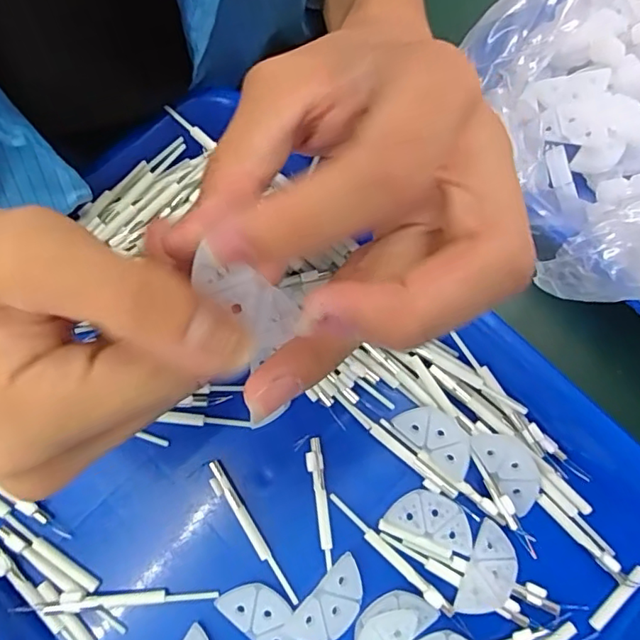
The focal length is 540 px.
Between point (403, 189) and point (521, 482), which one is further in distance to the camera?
point (521, 482)

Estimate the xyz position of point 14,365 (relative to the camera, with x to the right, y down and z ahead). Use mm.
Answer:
(-75, 11, 134)

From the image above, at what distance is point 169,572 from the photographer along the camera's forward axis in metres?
0.23

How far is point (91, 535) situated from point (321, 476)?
10.5cm

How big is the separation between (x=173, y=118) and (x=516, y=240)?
203mm

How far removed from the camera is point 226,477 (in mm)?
246

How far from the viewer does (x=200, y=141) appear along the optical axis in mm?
275

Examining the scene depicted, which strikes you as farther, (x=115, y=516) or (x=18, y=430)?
(x=115, y=516)

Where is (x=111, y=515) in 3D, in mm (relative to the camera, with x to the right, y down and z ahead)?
(-93, 88, 244)

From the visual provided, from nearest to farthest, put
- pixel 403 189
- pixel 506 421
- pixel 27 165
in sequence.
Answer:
1. pixel 403 189
2. pixel 27 165
3. pixel 506 421

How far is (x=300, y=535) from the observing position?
0.792 feet

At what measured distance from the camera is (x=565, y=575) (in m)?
0.24

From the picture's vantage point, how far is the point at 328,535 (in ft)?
0.79

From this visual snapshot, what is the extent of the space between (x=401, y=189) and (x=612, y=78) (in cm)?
24.1

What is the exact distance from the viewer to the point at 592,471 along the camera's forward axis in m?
0.25

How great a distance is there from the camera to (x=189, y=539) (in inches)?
9.42

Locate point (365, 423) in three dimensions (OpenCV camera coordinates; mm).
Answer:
(22, 49, 256)

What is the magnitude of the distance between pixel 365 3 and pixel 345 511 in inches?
8.39

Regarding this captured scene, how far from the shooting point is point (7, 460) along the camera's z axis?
0.436 ft

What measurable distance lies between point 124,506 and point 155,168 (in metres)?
0.16

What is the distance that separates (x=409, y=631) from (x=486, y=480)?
0.07m

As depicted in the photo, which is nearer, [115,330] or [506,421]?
[115,330]

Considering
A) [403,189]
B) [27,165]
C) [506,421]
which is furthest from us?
[506,421]
